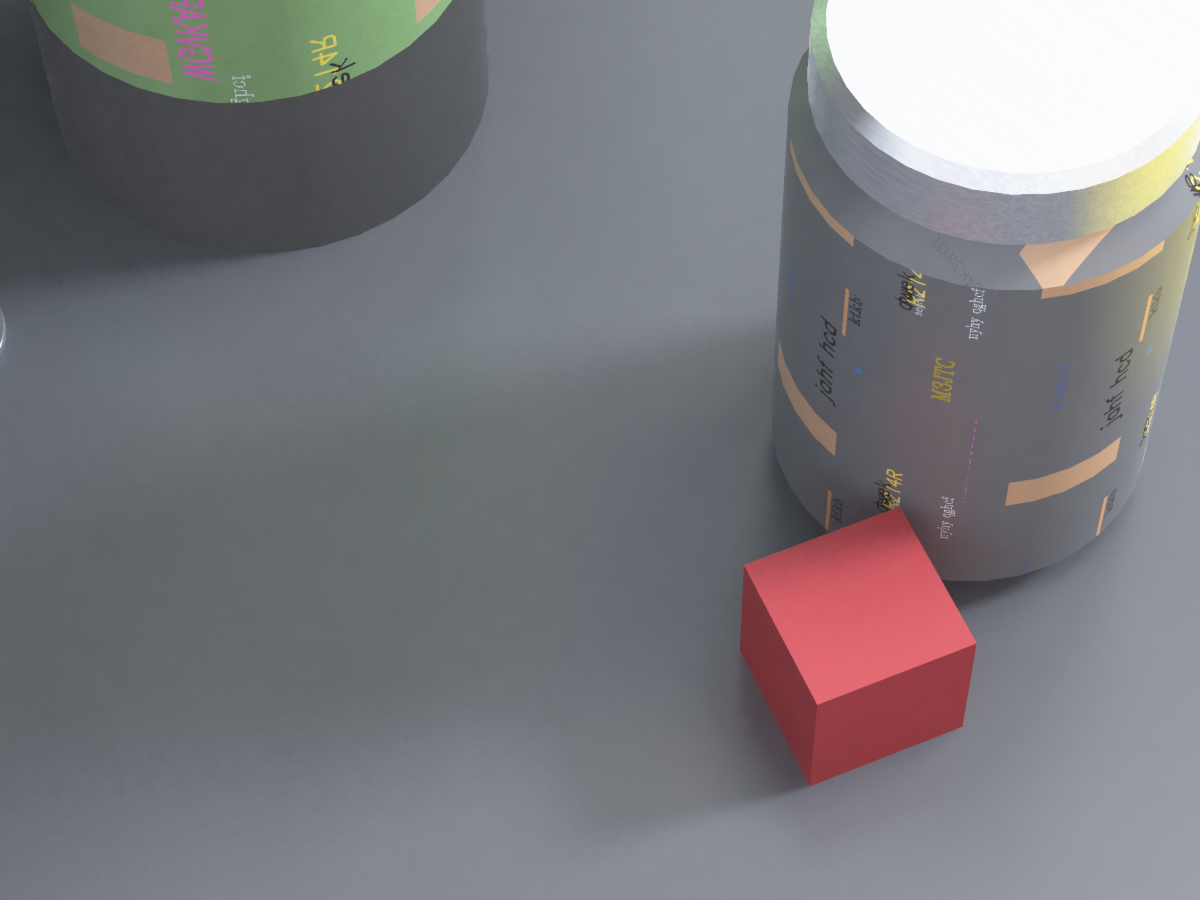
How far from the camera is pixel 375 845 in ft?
1.580

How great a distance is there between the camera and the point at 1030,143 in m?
0.422

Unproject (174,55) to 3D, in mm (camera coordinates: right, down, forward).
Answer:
(-66, -62, 500)

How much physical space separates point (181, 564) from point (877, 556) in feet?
0.368

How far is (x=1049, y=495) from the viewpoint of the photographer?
1.578 ft

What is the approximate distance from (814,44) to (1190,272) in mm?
127

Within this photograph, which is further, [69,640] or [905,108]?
[69,640]

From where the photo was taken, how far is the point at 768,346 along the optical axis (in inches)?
20.88

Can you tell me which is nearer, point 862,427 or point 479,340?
point 862,427

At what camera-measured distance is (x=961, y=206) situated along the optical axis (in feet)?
1.393

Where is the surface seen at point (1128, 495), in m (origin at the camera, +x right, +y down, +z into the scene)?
(0.083, 0.007, 0.505)

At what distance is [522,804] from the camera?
0.485 meters

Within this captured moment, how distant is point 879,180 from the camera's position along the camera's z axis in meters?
0.430

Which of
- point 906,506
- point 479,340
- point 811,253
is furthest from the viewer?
point 479,340

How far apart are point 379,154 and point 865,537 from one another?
0.110 m

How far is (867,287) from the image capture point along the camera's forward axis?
44.6 cm

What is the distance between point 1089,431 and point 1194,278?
77 mm
